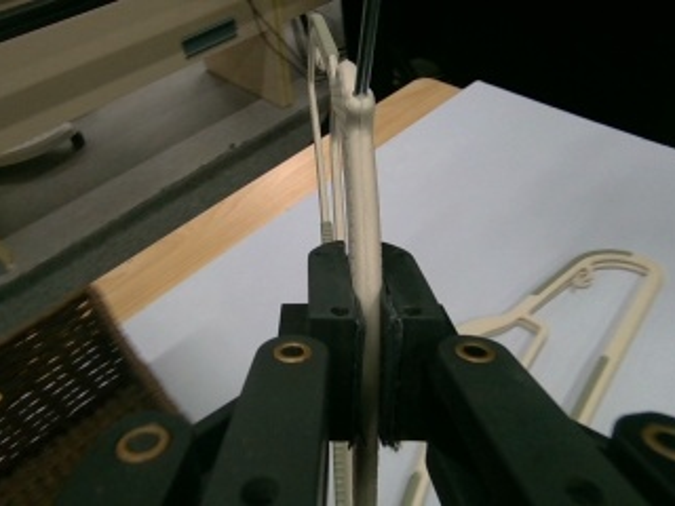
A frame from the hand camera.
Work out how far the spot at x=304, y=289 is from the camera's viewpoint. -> 46.7 centimeters
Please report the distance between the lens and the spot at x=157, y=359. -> 41.8 centimeters
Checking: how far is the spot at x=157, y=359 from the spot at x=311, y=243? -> 20.0 centimeters
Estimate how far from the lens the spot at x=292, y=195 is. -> 59.5 centimeters
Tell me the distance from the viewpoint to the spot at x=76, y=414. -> 37.2 centimeters
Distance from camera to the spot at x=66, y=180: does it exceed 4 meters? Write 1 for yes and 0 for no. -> 0
